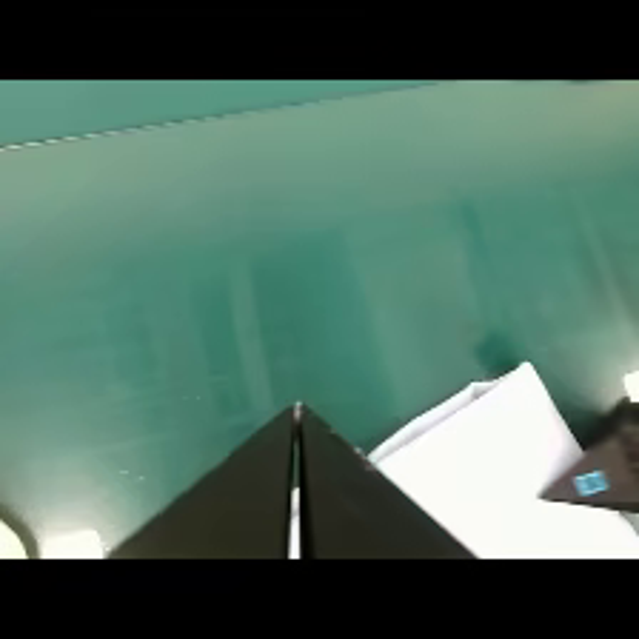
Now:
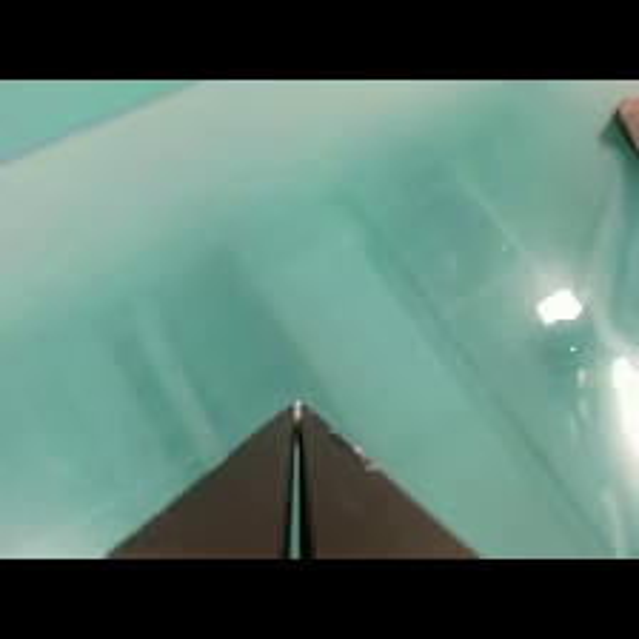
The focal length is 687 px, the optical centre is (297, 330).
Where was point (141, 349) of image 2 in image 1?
[387, 326]
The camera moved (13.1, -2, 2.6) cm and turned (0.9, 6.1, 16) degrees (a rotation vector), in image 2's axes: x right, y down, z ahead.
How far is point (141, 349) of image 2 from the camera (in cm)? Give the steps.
In image 1: (387, 326)
Lens distortion: small
Without the rotation = (387, 326) rotated by (-0.9, -6.1, -16) degrees = (311, 322)
Disparity in x = 311 - 141 = 170 px
Pixels from centre = 311 - 297 = 14 px
Depth = (focal length · move right - pixels from centre · move ahead) / disparity = (687 · 13.1 - 14 · 2.6) / 170 = (8999.7 - 36.4) / 170 = 8963.3 / 170 = 52.7 cm
